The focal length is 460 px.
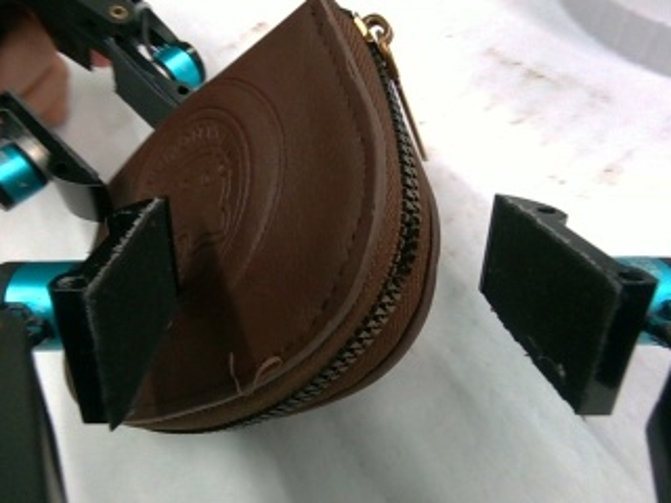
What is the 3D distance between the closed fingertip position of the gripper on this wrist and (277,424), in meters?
0.043

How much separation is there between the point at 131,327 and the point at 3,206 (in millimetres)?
78

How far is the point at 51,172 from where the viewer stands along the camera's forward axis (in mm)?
117

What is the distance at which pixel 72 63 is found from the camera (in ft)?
0.817

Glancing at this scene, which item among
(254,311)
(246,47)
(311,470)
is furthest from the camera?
(246,47)

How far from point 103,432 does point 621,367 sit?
130mm

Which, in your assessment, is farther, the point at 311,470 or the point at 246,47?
the point at 246,47

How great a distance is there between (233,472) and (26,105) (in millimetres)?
116

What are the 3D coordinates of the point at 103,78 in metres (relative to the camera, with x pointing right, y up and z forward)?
(-0.124, 0.093, 0.233)

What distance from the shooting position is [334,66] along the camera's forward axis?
0.288ft

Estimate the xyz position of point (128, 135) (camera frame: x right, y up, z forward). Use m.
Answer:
(-0.095, 0.054, 0.201)

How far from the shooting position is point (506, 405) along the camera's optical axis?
112 mm

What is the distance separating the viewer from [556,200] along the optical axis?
0.454ft

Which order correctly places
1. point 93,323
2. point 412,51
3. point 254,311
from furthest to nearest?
1. point 412,51
2. point 254,311
3. point 93,323

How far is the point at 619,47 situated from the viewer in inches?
6.36

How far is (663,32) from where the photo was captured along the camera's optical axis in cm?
14.9

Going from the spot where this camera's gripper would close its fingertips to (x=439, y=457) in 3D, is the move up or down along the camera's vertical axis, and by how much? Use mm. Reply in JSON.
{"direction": "down", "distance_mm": 42}

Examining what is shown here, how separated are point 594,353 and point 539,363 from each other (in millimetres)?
15

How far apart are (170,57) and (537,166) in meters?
0.120

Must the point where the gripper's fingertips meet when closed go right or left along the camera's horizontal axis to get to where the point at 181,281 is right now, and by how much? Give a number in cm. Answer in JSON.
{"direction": "left", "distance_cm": 3.2}

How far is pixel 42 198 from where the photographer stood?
0.192 m

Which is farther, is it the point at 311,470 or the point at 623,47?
the point at 623,47

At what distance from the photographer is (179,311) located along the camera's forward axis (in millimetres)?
96

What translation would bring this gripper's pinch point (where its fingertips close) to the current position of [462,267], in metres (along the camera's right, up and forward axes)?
(0.037, 0.002, 0.020)

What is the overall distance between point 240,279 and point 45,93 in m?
0.157

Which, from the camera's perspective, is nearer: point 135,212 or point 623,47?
point 135,212

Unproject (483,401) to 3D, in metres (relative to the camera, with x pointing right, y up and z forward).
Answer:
(0.035, -0.036, 0.114)
